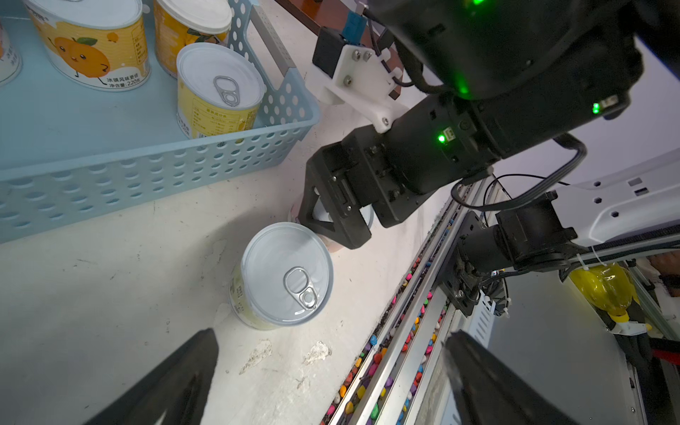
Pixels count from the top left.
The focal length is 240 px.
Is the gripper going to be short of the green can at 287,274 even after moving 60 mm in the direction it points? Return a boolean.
True

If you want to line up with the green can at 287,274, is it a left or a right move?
Left

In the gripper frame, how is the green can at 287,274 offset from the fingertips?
36 mm left, 37 mm down, 81 mm forward

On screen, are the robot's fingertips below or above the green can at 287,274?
Below

